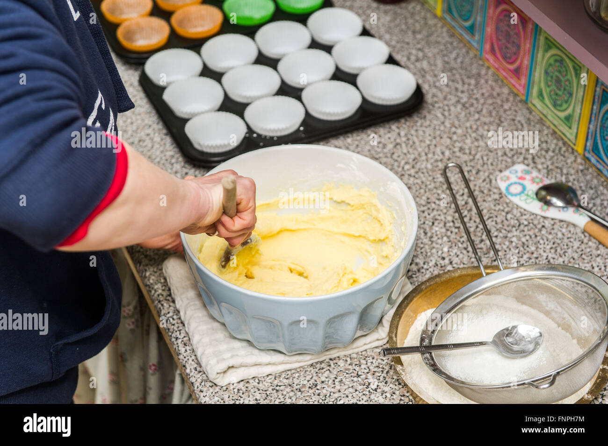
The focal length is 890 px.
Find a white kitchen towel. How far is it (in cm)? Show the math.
Pixel: (241, 351)
Edge pixels: (184, 322), (385, 342)
Span in the image = sqrt((385 - 184)^2 + (342 - 322)^2) = 202 px
Real span ≈ 21.5 cm
Distance from the camera = focal length * real span / span in the image = 890 * 21.5 / 202 = 94.7 cm
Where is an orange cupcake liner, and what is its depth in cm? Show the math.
Pixel: (197, 21)
Edge pixels: (170, 24), (223, 18)
Span in the image = sqrt((223 - 170)^2 + (24 - 18)^2) = 53 px
Real span ≈ 7.7 cm
Distance from the camera = focal length * real span / span in the image = 890 * 7.7 / 53 = 129.3 cm
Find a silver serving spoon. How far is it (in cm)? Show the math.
Pixel: (500, 342)
Edge pixels: (380, 352), (541, 338)
Span in the image = sqrt((541 - 380)^2 + (352 - 338)^2) = 162 px
Real span ≈ 16.4 cm
Distance from the camera = focal length * real span / span in the image = 890 * 16.4 / 162 = 90.1 cm
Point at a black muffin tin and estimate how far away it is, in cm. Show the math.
Pixel: (300, 136)
Edge pixels: (163, 121), (421, 102)
Span in the image = sqrt((421 - 163)^2 + (121 - 102)^2) = 259 px
Real span ≈ 33.7 cm
Distance from the camera = focal length * real span / span in the image = 890 * 33.7 / 259 = 115.8 cm
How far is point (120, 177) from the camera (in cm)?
73.1
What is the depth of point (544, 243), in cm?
102.1
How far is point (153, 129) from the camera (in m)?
1.190
